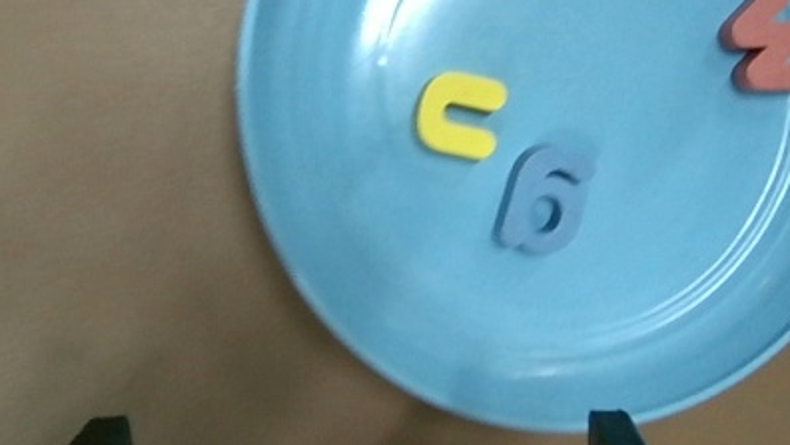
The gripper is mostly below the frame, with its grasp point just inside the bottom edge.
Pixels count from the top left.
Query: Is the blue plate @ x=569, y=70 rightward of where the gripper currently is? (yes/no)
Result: Yes
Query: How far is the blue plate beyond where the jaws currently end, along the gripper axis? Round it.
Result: 8 cm
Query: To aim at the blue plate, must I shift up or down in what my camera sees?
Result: Up
